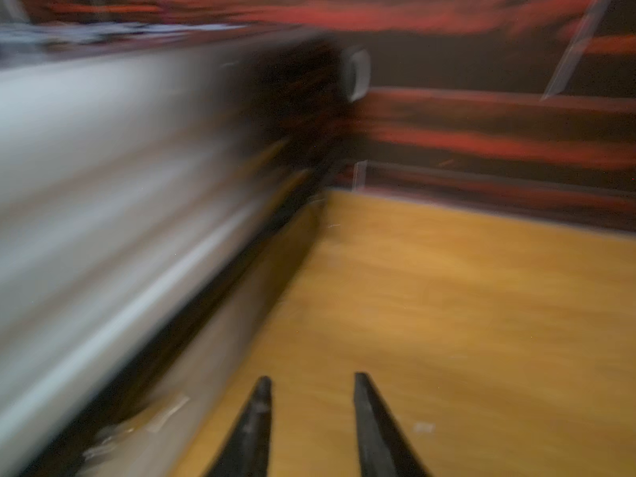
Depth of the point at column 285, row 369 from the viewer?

Roughly 24.9 cm

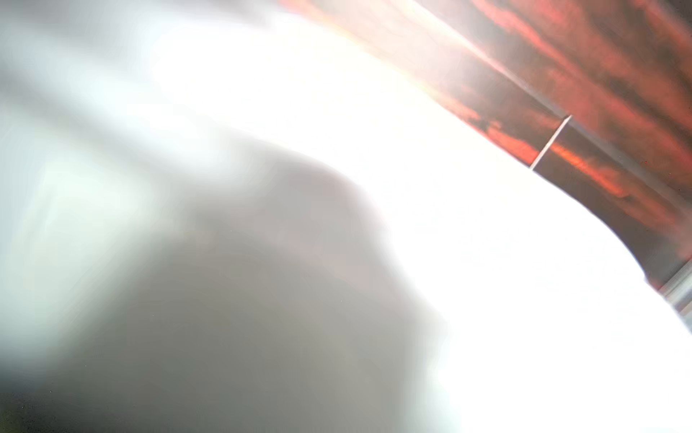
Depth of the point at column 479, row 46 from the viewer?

Roughly 22.8 cm

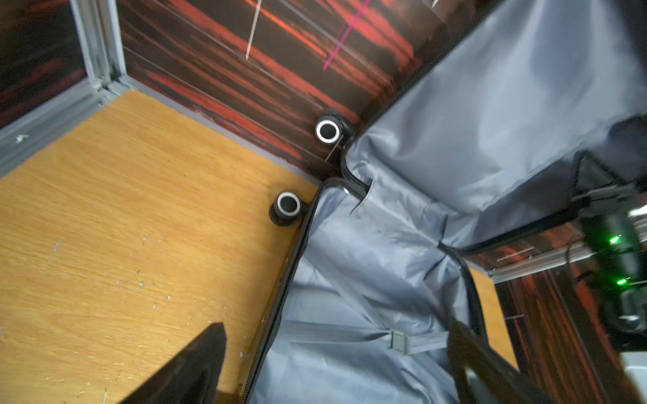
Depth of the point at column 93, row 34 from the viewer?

Roughly 38.6 cm

